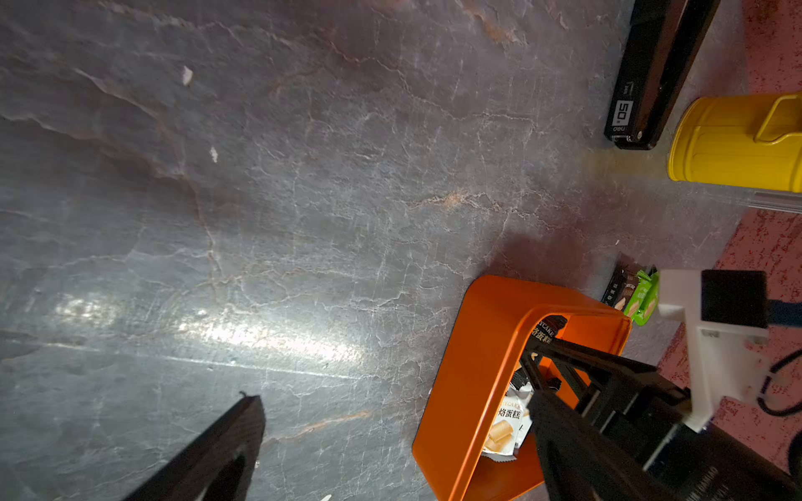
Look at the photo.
> To back off from the black stapler, should the gripper head left or right in the camera's view?
1. right
2. left
2
> With the camera turning leftward, would whatever is at the centre of the current view leave the shot later or earlier than the black stapler?
1. earlier
2. later
2
